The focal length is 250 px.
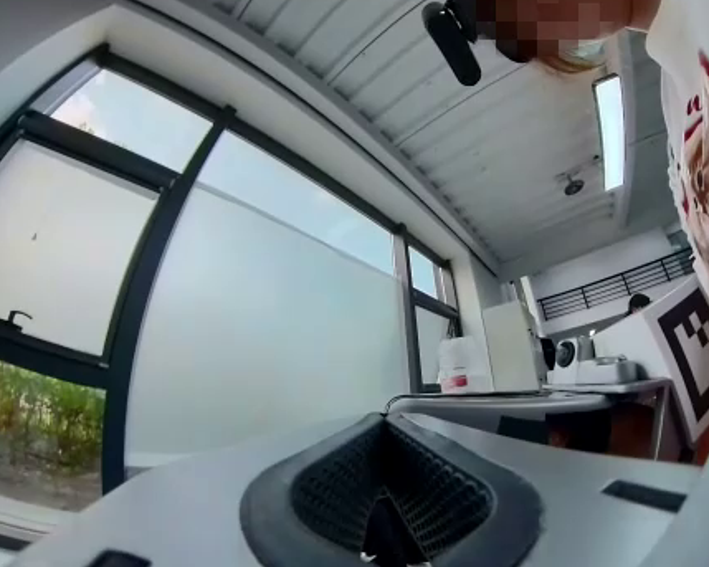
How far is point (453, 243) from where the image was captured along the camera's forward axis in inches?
106.79

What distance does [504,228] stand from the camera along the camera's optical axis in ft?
9.541

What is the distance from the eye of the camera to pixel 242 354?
3.546 feet

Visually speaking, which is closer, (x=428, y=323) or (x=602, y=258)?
(x=428, y=323)

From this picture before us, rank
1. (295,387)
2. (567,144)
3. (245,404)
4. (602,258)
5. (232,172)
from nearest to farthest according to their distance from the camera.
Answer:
(245,404) < (295,387) < (232,172) < (567,144) < (602,258)

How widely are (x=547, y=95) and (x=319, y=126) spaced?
69.25 inches

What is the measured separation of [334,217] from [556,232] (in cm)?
313.9

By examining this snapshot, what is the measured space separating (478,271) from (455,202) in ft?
3.146

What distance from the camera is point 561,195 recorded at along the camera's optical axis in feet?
7.352

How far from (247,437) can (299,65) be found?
213.9 centimetres

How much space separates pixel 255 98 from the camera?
1.308 metres

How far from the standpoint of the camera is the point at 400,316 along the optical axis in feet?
6.636

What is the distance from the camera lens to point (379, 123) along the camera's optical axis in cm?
177.9

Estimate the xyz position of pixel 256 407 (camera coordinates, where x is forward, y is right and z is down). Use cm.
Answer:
(103.5, -45.1, 55.7)

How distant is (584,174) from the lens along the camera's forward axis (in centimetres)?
190.4

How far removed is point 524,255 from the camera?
339.2cm

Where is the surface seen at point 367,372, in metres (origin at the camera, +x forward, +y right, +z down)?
(1.566, 0.080, 0.584)

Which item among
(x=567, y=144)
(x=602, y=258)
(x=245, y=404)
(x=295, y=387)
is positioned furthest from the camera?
(x=602, y=258)

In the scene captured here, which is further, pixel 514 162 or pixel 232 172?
pixel 514 162

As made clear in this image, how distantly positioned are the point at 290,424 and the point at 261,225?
1069mm

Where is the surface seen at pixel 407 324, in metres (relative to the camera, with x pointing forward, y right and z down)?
(1.966, 0.426, 0.337)

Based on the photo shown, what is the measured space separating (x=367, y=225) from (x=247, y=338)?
141.3cm

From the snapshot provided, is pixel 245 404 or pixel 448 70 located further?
pixel 448 70
